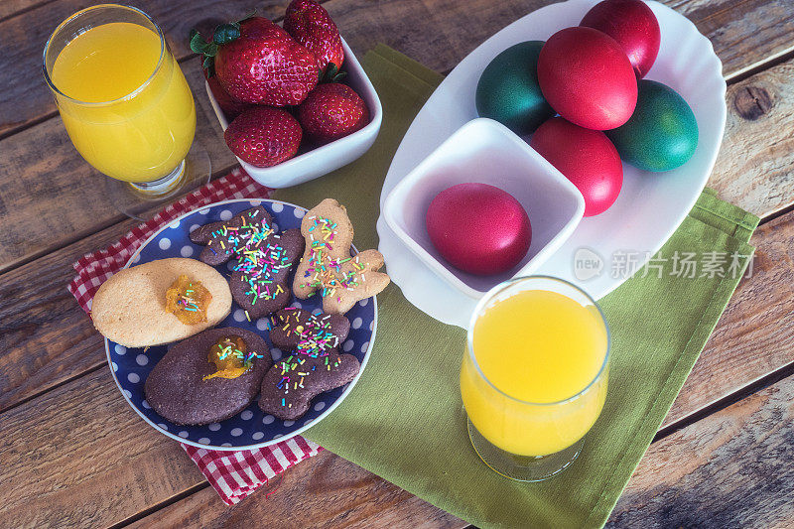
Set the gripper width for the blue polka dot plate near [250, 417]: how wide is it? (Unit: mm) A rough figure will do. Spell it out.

one hundred sixty millimetres

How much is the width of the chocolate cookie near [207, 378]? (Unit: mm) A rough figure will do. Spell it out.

fifty-one millimetres

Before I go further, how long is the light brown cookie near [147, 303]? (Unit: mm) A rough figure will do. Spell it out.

eighty-three millimetres

